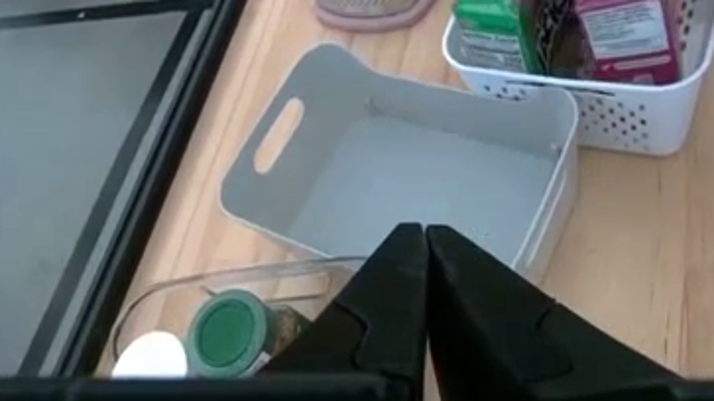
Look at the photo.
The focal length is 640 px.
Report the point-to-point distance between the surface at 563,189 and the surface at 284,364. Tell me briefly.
32 centimetres
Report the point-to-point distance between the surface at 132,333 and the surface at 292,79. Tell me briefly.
22 centimetres
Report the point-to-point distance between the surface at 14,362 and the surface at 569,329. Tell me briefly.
190 centimetres
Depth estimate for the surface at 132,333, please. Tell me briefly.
Close to 48 centimetres.
